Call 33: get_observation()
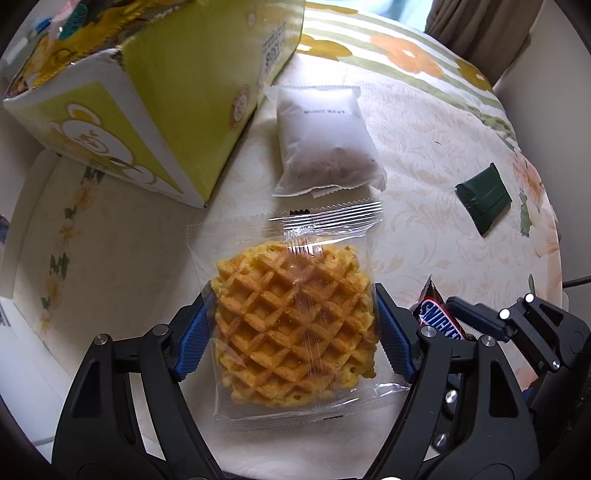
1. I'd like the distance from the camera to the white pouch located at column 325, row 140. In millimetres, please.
137 millimeters
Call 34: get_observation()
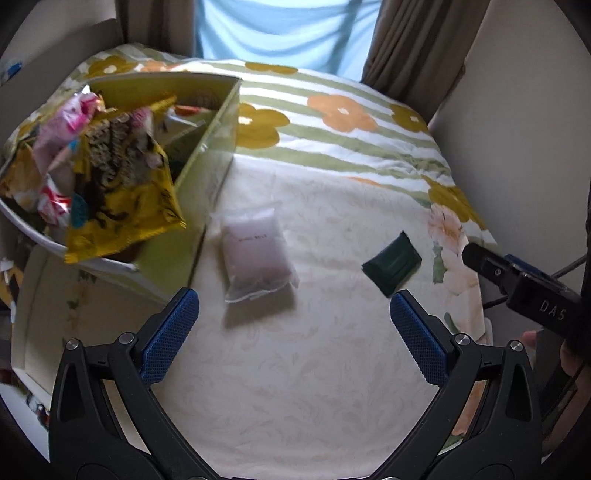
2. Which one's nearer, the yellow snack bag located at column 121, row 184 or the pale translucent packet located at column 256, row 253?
the yellow snack bag
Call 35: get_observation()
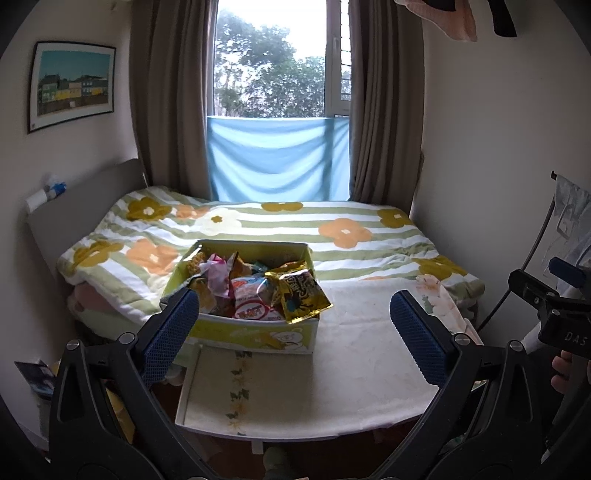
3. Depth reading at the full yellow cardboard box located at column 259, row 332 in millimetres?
369 millimeters
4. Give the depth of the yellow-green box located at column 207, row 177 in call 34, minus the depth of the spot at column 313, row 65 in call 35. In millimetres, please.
-1183 millimeters
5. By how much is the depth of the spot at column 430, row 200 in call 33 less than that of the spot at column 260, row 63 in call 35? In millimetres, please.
1195 millimeters
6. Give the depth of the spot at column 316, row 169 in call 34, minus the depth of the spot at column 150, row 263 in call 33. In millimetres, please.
472 millimeters
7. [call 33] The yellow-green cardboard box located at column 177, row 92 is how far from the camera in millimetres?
71 millimeters
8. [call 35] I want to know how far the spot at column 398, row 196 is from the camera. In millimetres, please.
1598 millimeters
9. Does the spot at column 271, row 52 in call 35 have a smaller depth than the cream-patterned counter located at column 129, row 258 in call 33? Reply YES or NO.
NO
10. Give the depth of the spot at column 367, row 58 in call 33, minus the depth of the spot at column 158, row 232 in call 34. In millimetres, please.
423 millimeters
